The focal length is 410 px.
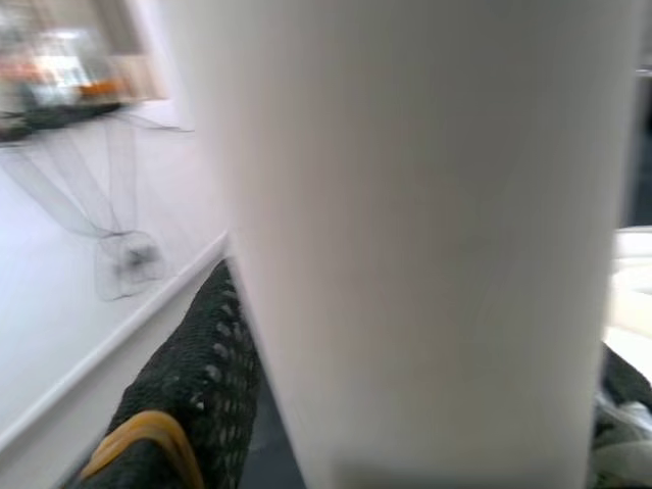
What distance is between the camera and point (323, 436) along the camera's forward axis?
62mm

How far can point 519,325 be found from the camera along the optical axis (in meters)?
0.052

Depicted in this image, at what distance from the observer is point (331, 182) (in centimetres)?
4.3

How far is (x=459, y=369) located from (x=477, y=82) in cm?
3.5

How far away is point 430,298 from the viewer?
0.156ft

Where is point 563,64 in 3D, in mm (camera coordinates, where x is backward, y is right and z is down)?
(-42, 25, -19)

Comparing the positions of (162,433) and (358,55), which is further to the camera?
(162,433)

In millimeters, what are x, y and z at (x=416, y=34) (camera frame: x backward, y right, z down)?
(-39, 9, -20)

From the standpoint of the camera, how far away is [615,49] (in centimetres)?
4.3

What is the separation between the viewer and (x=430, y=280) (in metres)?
0.047

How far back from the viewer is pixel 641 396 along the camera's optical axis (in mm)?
64

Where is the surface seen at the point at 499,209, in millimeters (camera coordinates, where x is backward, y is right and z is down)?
(-45, 19, -4)

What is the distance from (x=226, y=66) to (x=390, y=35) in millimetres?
18

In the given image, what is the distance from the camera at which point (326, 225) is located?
0.045 meters

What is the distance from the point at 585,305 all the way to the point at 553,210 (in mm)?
17

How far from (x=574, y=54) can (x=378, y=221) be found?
0.088 feet

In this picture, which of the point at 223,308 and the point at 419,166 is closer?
the point at 419,166

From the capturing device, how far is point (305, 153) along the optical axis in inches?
1.68

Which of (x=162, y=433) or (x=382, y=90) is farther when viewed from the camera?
(x=162, y=433)
